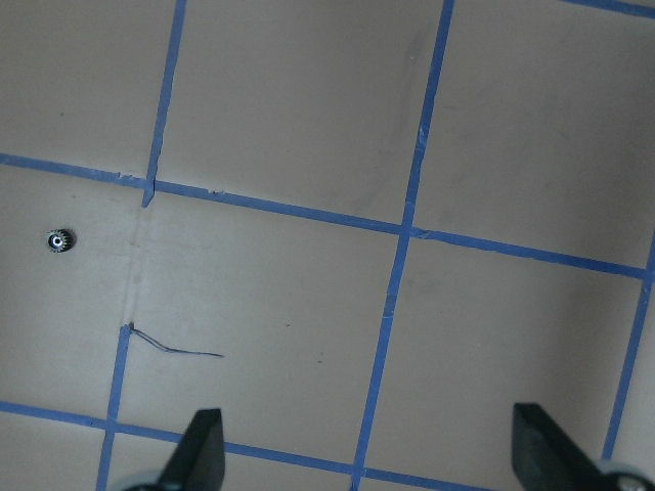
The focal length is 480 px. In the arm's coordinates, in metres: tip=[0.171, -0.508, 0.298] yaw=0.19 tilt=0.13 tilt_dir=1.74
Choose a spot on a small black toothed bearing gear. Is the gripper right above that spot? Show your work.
Small black toothed bearing gear: pixel (59, 239)
Going straight down, the gripper lands at: (343, 312)
Error right in the image ≈ -0.268 m
Error up in the image ≈ 0.077 m
Image right, in the arm's axes = (cos(yaw), sin(yaw)) = (cos(0.19), sin(0.19)) = (0.982, 0.189)
Image up, in the arm's axes = (-sin(yaw), cos(yaw)) = (-0.189, 0.982)
Move = error right × image right + error up × image up = -0.268 × (0.982, 0.189) + 0.077 × (-0.189, 0.982) = (-0.278, 0.025) m
Goal = tip + move = (0.171, -0.508) + (-0.278, 0.025) = (-0.107, -0.483) m
Distance to move = √((-0.278)² + 0.025²) = 0.279 m
Lined up (within 0.02 m)? 0.279 ≥ 0.02, so no
